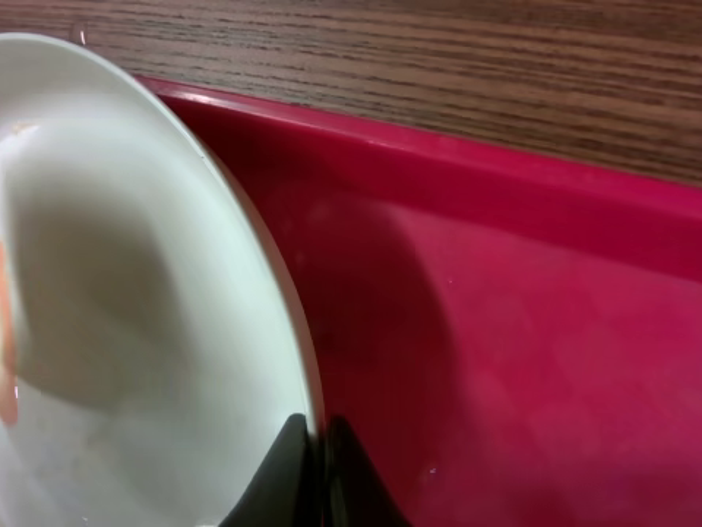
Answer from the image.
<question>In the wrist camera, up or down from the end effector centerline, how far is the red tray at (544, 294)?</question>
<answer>Up: 2.2 cm</answer>
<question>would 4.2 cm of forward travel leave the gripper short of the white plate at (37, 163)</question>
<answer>Yes</answer>
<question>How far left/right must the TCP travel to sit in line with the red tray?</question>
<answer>Right: 4.9 cm</answer>
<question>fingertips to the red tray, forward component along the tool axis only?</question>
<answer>Around 1.9 cm</answer>
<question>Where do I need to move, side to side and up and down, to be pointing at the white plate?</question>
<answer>Left: 7.8 cm, up: 4.2 cm</answer>
